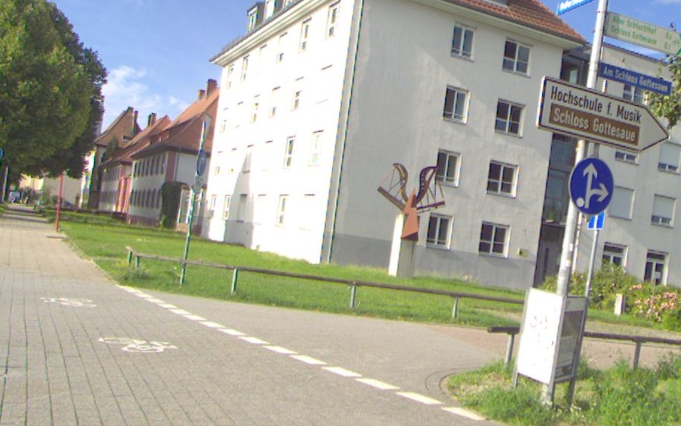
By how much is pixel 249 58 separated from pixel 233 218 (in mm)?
9396

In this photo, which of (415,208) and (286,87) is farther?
(286,87)

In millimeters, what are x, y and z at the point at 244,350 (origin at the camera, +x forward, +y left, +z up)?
(9951, 1166, -1638)

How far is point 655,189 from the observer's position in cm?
3877

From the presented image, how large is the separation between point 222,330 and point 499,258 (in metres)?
25.5

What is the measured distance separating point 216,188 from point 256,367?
43.9 meters

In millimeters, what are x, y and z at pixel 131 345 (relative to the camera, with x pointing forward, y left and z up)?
(9491, 2379, -1483)

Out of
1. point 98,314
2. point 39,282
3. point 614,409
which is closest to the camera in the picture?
point 614,409

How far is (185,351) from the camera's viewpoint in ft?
30.9

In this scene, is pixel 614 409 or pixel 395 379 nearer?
pixel 614 409

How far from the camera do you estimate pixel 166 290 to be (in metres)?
16.8

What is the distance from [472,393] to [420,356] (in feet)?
10.7

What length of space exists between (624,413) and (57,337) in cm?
631

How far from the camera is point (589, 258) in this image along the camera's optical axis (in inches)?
1469

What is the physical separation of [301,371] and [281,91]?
33487 millimetres

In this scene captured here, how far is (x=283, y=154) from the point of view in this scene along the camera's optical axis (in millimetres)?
39420

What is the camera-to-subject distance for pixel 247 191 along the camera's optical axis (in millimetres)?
44754

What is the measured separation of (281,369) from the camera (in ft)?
29.2

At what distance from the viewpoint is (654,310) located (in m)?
26.8

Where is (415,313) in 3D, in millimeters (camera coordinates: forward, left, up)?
(17873, -1718, -2191)

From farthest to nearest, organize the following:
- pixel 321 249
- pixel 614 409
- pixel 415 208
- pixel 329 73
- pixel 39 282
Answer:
1. pixel 329 73
2. pixel 321 249
3. pixel 415 208
4. pixel 39 282
5. pixel 614 409

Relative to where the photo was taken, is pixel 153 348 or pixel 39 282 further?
pixel 39 282

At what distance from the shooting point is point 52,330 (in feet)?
32.6
